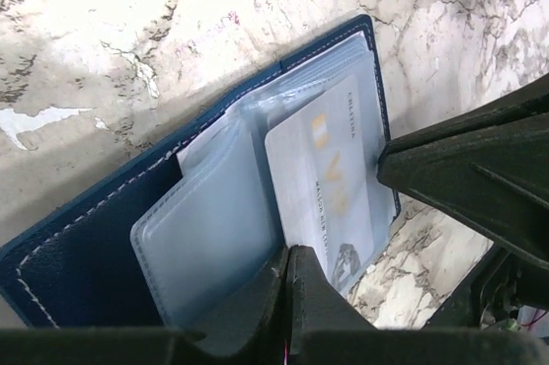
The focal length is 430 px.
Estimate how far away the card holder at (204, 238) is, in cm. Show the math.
Physical size ≈ 4.7 cm
Edge pixels: (146, 280), (262, 181)
Size in pixels = √((262 - 146)² + (280 - 181)²) = 153 px
Depth = focal length × physical size / size in pixels = 430 × 4.7 / 153 = 13.2 cm
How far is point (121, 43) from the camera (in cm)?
11.0
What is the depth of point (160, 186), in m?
0.119
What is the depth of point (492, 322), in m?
0.365
